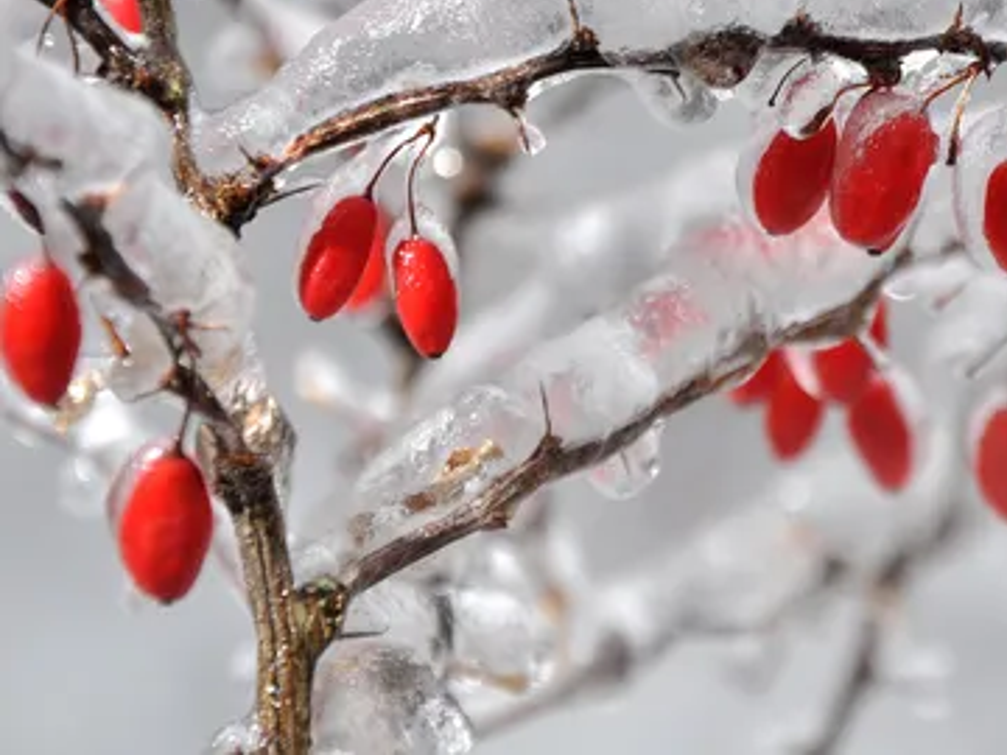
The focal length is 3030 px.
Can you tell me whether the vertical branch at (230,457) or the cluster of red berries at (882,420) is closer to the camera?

vertical branch

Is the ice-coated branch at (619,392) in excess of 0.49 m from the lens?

nope

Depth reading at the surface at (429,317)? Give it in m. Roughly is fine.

0.20

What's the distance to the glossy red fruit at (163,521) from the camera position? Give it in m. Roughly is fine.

0.18

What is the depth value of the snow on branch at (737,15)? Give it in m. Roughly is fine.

0.19

